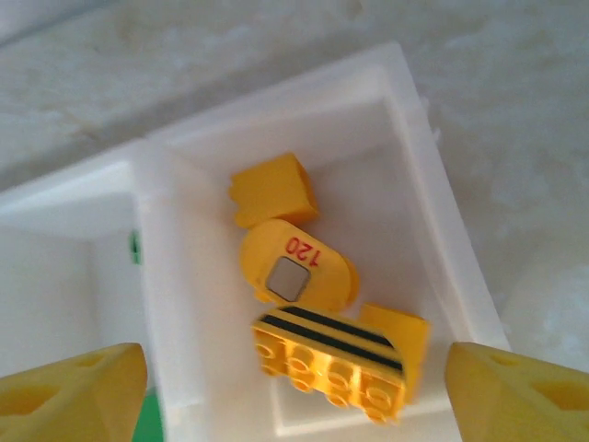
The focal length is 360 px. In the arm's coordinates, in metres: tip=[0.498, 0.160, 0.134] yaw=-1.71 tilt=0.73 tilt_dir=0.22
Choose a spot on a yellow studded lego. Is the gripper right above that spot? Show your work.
Yellow studded lego: at (332, 354)
Going straight down, the gripper lands at: (335, 343)
Gap right in the image ≈ -0.001 m
Gap up in the image ≈ -0.004 m
Image right, in the arm's axes = (cos(yaw), sin(yaw)) = (cos(-1.71), sin(-1.71)) = (-0.139, -0.990)
Image up, in the arm's axes = (-sin(yaw), cos(yaw)) = (0.990, -0.139)
Move = gap right × image right + gap up × image up = -0.001 × (-0.139, -0.990) + (-0.004) × (0.990, -0.139) = (-0.004, 0.002) m
New position = tip + move = (0.498, 0.160) + (-0.004, 0.002) = (0.494, 0.162) m
Length of the move = √((-0.004)² + 0.002²) = 0.004 m
Lined up (within 0.02 m)? 0.004 < 0.02, so yes
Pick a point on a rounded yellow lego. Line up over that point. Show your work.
Rounded yellow lego: at (289, 267)
Going straight down, the gripper lands at: (335, 343)
Gap right in the image ≈ -0.029 m
Gap up in the image ≈ 0.033 m
Image right, in the arm's axes = (cos(yaw), sin(yaw)) = (cos(-1.71), sin(-1.71)) = (-0.139, -0.990)
Image up, in the arm's axes = (-sin(yaw), cos(yaw)) = (0.990, -0.139)
Move = gap right × image right + gap up × image up = -0.029 × (-0.139, -0.990) + 0.033 × (0.990, -0.139) = (0.037, 0.024) m
New position = tip + move = (0.498, 0.160) + (0.037, 0.024) = (0.535, 0.184) m
Length of the move = √(0.037² + 0.024²) = 0.044 m
Already lined up (within 0.02 m)? 0.044 ≥ 0.02, so no
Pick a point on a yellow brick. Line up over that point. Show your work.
Yellow brick: at (274, 189)
Going straight down, the gripper lands at: (335, 343)
Gap right in the image ≈ -0.037 m
Gap up in the image ≈ 0.076 m
Image right, in the arm's axes = (cos(yaw), sin(yaw)) = (cos(-1.71), sin(-1.71)) = (-0.139, -0.990)
Image up, in the arm's axes = (-sin(yaw), cos(yaw)) = (0.990, -0.139)
Move = gap right × image right + gap up × image up = -0.037 × (-0.139, -0.990) + 0.076 × (0.990, -0.139) = (0.080, 0.026) m
New position = tip + move = (0.498, 0.160) + (0.080, 0.026) = (0.578, 0.186) m
Length of the move = √(0.080² + 0.026²) = 0.084 m
Already lined up (within 0.02 m)? 0.084 ≥ 0.02, so no
